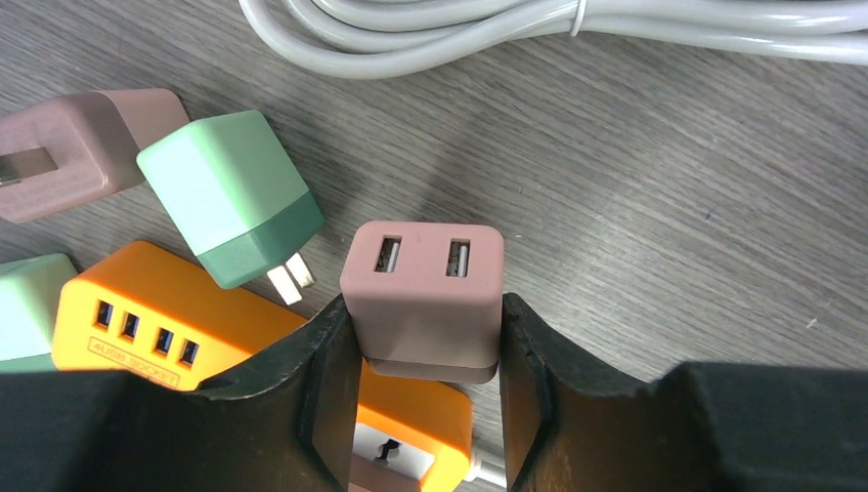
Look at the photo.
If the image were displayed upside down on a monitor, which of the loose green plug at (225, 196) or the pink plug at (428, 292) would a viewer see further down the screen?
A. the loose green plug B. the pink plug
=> A.
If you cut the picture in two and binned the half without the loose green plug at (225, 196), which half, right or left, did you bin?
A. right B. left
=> A.
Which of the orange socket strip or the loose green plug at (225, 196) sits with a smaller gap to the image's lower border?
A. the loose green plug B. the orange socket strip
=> B.
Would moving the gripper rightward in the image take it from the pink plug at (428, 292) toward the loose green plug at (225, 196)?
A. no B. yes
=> A.
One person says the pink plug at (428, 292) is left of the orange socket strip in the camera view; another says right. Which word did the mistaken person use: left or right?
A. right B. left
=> B.
